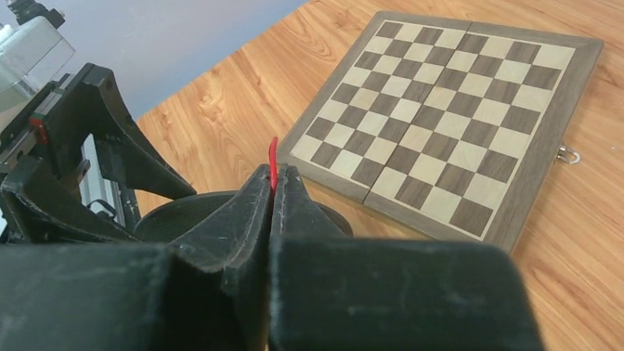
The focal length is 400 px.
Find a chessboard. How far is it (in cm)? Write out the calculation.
Location: (427, 131)
Edge pixels: (342, 59), (555, 157)
Span in the image = √((555 − 342)² + (157 − 59)²) = 234 px
True span ≈ 28.8 cm
Distance = focal length × true span / span in the image = 400 × 28.8 / 234 = 49.2 cm
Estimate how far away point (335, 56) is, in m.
0.620
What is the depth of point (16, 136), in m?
0.216
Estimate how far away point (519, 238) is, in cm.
35.5
